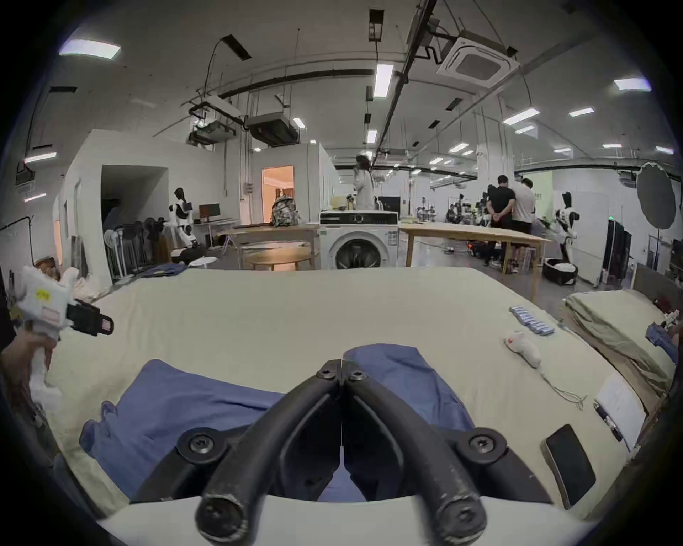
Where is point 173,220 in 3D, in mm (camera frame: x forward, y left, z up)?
(2866, 3147, 979)

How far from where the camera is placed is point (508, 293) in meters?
0.67

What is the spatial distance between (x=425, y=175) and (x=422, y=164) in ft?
2.54

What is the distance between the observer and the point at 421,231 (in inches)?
57.09

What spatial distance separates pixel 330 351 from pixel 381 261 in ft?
3.88

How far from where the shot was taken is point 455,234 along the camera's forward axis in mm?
1429

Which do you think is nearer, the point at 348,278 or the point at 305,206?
the point at 348,278

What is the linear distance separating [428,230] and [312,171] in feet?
18.18

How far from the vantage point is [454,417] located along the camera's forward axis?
9.11 inches

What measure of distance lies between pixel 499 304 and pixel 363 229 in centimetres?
105.3

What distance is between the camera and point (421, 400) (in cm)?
28.9

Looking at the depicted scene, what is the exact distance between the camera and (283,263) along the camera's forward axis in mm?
1708

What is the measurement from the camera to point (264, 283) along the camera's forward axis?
33.47 inches

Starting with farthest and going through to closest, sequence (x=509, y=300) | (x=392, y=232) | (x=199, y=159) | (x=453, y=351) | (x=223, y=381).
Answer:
(x=199, y=159) → (x=392, y=232) → (x=509, y=300) → (x=453, y=351) → (x=223, y=381)

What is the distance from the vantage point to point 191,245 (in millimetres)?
3176

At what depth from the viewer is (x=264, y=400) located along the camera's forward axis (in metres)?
0.29

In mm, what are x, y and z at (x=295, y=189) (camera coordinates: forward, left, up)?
(6046, 1488, 2693)

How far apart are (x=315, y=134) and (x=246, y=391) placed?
1021.3 centimetres

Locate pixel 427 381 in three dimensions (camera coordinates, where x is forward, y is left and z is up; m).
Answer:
(0.323, -0.162, -0.204)

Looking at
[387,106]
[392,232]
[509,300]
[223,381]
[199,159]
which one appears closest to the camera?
[223,381]

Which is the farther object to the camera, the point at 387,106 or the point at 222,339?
the point at 387,106

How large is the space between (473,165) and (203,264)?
33.262ft
